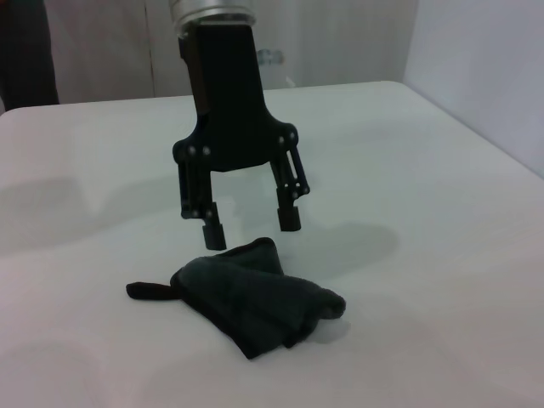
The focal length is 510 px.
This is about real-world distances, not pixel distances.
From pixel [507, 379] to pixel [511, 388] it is 0.8 centimetres.
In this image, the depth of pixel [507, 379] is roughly 35.5 centimetres.
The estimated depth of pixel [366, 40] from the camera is 111.5 centimetres.
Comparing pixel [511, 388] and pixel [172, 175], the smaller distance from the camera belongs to pixel [511, 388].
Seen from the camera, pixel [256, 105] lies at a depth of 33.2 centimetres.
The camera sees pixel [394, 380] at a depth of 34.7 centimetres.
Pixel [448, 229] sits 49.8 centimetres from the camera.
